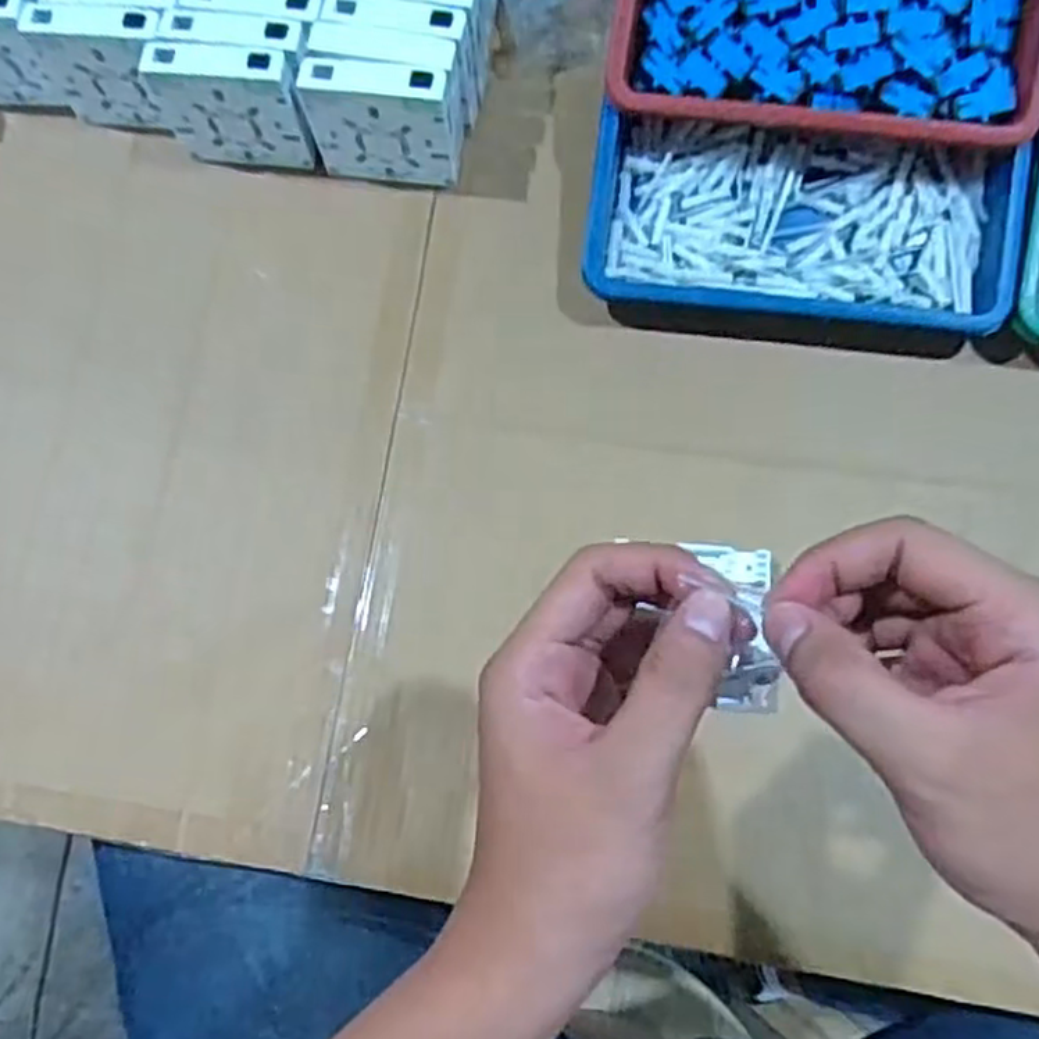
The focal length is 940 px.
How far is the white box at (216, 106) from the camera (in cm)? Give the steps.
Edges: (145, 46), (314, 167)
True span: about 12.8 cm
Span in the image = sqrt((314 - 145)^2 + (167 - 46)^2) = 208 px
Distance = focal length * true span / span in the image = 940 * 12.8 / 208 = 57.8 cm
